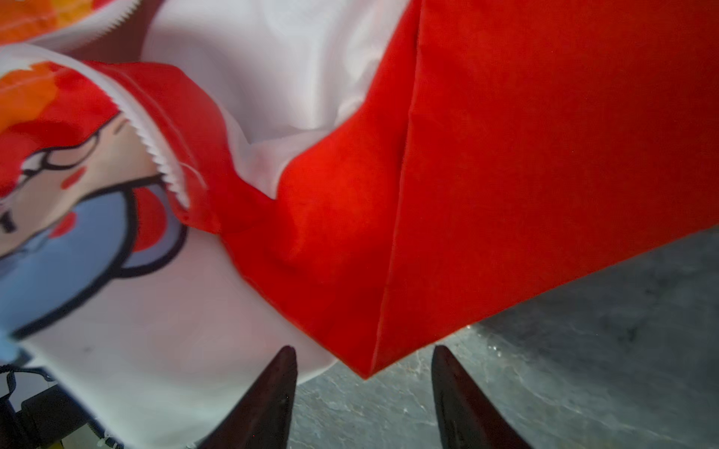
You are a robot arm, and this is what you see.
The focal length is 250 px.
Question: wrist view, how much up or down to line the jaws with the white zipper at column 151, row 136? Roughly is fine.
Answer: That's 7 centimeters up, gripper frame.

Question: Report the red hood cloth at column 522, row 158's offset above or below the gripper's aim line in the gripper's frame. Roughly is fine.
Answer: It's 7 centimeters up.

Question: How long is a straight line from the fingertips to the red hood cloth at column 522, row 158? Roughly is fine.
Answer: Looks like 9 centimeters.

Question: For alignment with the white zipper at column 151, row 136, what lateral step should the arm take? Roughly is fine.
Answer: About 8 centimeters to the left, I think.

